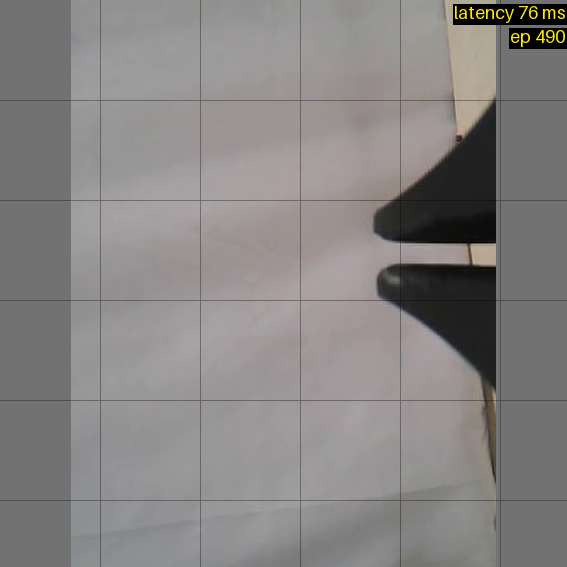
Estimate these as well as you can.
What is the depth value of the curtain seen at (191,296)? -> About 0.678 m
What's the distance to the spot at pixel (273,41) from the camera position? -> About 0.664 m
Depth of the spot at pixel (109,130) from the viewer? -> About 0.643 m
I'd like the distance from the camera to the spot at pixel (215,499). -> About 0.714 m
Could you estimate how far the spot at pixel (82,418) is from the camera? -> About 0.678 m
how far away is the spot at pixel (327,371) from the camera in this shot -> About 0.713 m
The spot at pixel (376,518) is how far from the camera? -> About 0.746 m
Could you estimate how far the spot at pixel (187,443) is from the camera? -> About 0.699 m
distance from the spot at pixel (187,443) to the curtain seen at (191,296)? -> About 0.167 m
